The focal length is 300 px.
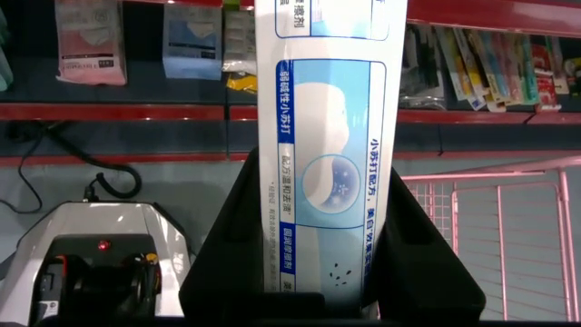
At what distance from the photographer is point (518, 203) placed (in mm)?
1366

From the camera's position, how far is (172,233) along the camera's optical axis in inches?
34.68

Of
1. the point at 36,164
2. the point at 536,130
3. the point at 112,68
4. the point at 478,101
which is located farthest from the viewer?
the point at 536,130

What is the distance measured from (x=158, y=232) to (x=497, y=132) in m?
1.382

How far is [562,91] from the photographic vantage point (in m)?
0.853

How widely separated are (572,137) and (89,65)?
183.9 cm

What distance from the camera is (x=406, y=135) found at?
120.0 centimetres

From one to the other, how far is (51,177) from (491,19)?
1.299m

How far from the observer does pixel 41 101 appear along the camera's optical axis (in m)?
0.599

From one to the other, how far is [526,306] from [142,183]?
5.636ft

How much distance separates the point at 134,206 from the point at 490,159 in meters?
1.445

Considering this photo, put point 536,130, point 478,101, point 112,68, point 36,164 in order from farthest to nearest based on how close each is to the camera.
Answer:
point 536,130 → point 36,164 → point 478,101 → point 112,68

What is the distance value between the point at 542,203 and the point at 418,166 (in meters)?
0.667

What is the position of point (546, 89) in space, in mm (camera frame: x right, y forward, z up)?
(734, 835, 215)

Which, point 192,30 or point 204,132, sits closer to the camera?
point 192,30

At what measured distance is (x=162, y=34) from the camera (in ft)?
2.193

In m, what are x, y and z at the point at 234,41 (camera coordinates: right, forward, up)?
(-0.114, 0.655, 0.272)

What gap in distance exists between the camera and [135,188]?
1099mm

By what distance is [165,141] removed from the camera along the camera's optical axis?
41.58 inches

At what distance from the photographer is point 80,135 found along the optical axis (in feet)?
3.323

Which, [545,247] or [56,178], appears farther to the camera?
[545,247]

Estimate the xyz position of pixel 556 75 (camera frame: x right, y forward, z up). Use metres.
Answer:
(0.781, 0.853, 0.259)

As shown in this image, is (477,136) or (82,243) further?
(477,136)
